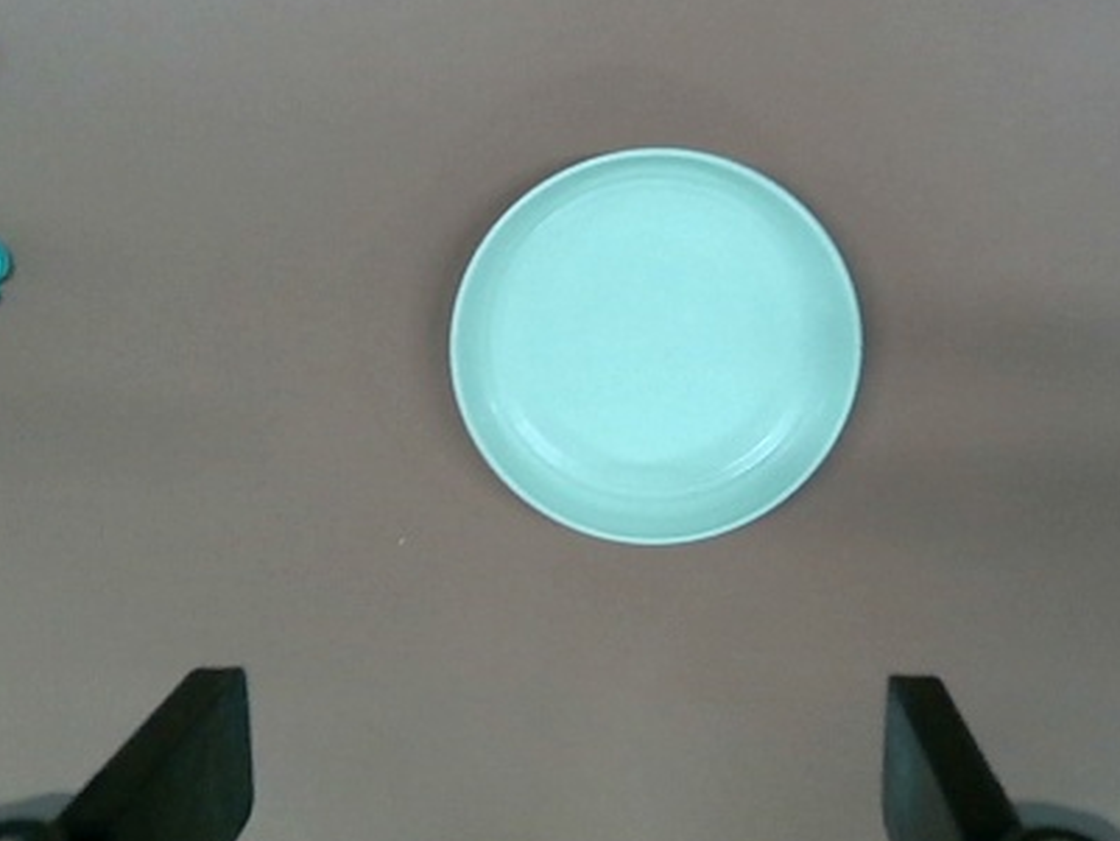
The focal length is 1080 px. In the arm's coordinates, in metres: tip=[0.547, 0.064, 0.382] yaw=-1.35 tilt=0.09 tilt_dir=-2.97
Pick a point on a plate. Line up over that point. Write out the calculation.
Plate: at (657, 314)
Going straight down, the gripper lands at: (622, 274)
Offset right in the image ≈ 0.018 m
Offset up in the image ≈ -0.020 m
Image right, in the arm's axes = (cos(yaw), sin(yaw)) = (cos(-1.35), sin(-1.35)) = (0.219, -0.976)
Image up, in the arm's axes = (-sin(yaw), cos(yaw)) = (0.976, 0.219)
Move = offset right · image right + offset up · image up = 0.018 · (0.219, -0.976) + (-0.020) · (0.976, 0.219) = (-0.016, -0.022) m
Target = tip + move = (0.547, 0.064) + (-0.016, -0.022) = (0.531, 0.042) m
Length of the move = √((-0.016)² + (-0.022)²) = 0.027 m
Already lined up (within 0.02 m)? 0.027 ≥ 0.02, so no
